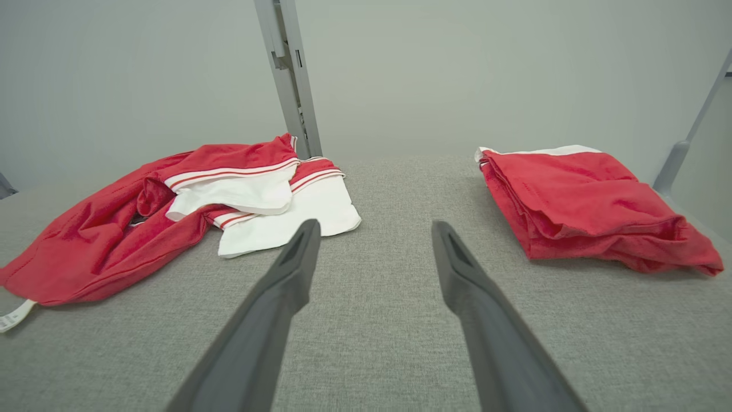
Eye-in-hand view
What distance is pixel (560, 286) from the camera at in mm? 209
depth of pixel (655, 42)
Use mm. 563
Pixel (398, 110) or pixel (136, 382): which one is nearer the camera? pixel (136, 382)
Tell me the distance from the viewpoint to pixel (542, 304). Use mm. 198
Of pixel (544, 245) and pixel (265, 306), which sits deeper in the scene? pixel (544, 245)
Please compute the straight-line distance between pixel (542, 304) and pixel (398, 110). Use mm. 565
